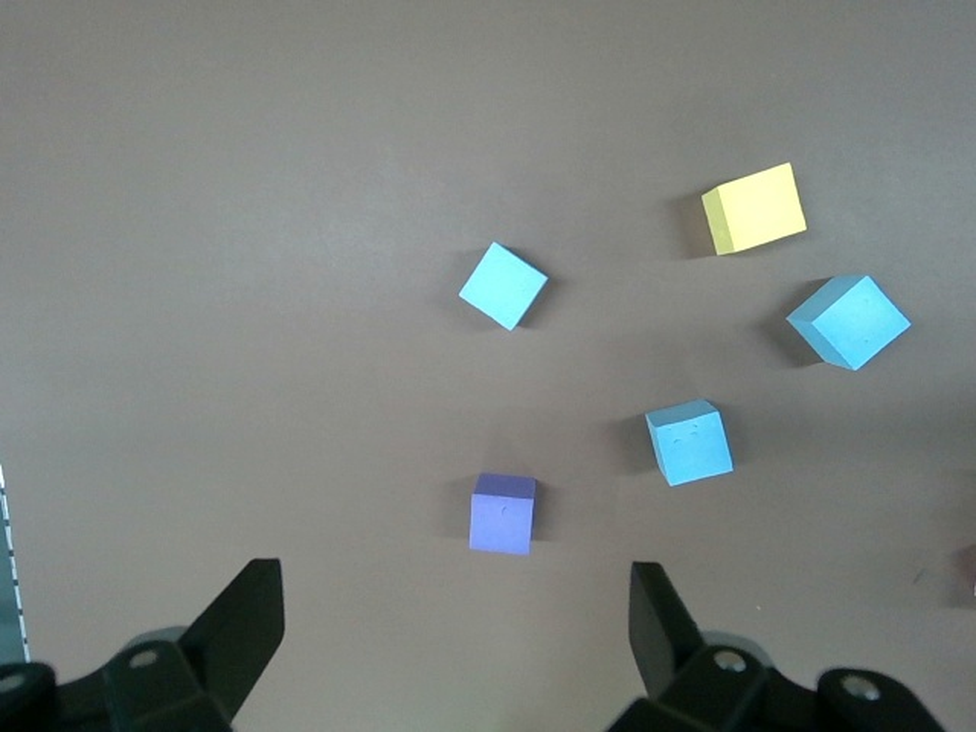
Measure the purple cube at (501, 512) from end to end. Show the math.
Actual span ≈ 7.8 cm
Edges: (498, 551), (505, 475)
Span in the image = √((505 - 498)² + (551 - 475)²) = 76 px
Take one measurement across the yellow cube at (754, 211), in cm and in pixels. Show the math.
Actual span ≈ 5.8 cm
Edges: (744, 179), (765, 242)
Span in the image = √((765 - 744)² + (242 - 179)²) = 66 px
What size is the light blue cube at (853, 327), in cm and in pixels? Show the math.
Actual span ≈ 7.5 cm
Edges: (821, 289), (875, 353)
Span in the image = √((875 - 821)² + (353 - 289)²) = 84 px
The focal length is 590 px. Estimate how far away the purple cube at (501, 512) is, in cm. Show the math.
Distance from the camera = focal length · actual span / span in the image = 590 · 7.8 / 76 = 60.6 cm
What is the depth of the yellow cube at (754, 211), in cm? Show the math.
Distance from the camera = focal length · actual span / span in the image = 590 · 5.8 / 66 = 51.8 cm
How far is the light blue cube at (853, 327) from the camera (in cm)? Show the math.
Distance from the camera = focal length · actual span / span in the image = 590 · 7.5 / 84 = 52.7 cm
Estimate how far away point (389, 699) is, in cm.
69.7
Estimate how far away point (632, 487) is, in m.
0.624
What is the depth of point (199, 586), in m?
0.701
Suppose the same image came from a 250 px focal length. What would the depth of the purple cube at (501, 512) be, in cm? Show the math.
Distance from the camera = focal length · actual span / span in the image = 250 · 7.8 / 76 = 25.7 cm
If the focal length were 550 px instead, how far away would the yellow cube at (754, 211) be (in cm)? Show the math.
Distance from the camera = focal length · actual span / span in the image = 550 · 5.8 / 66 = 48.3 cm
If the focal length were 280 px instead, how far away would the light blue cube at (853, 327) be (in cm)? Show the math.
Distance from the camera = focal length · actual span / span in the image = 280 · 7.5 / 84 = 25.0 cm
